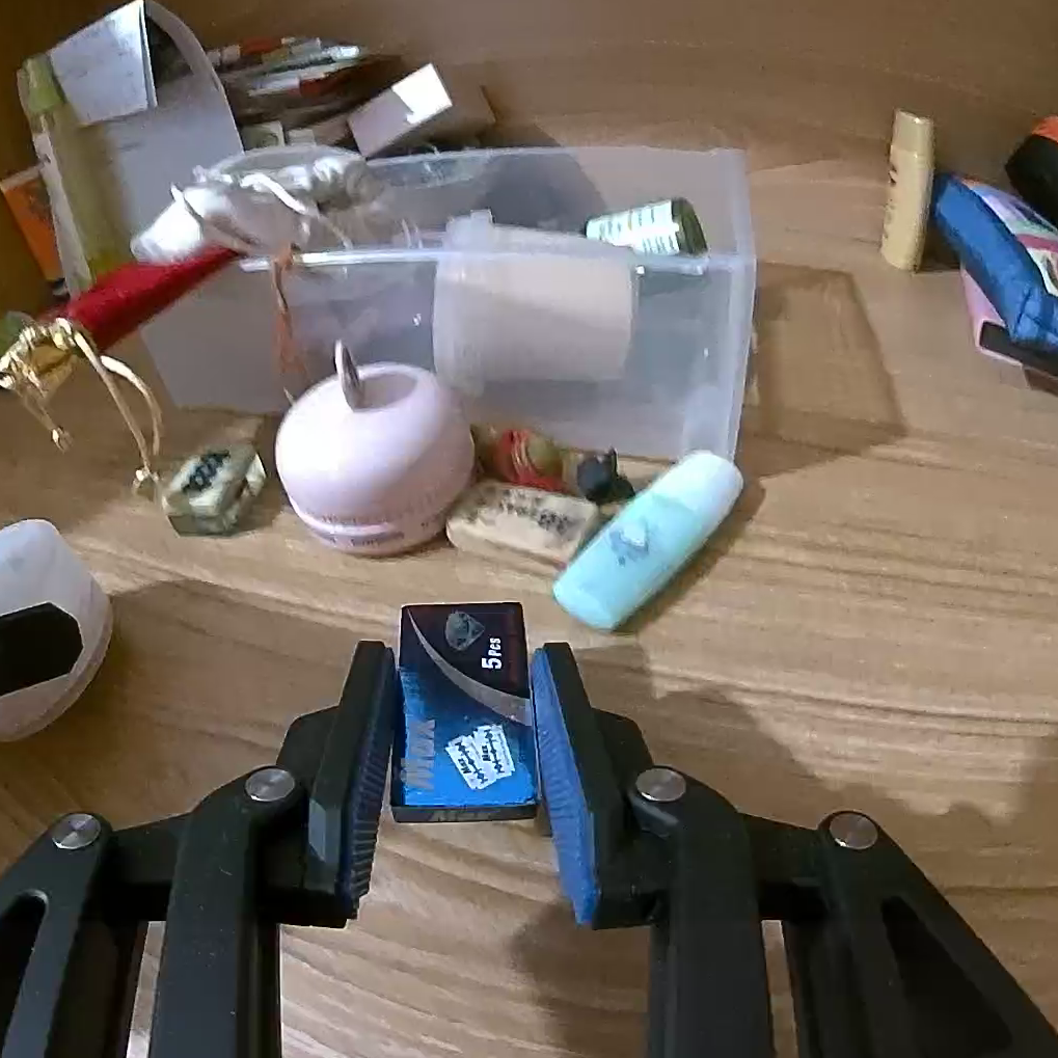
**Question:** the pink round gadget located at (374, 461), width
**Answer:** It's about 2.3 inches across.

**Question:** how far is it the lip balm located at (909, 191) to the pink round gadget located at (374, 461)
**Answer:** Looks like 14.0 inches.

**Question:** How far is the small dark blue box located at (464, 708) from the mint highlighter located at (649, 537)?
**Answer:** Roughly 3.1 inches in a straight line.

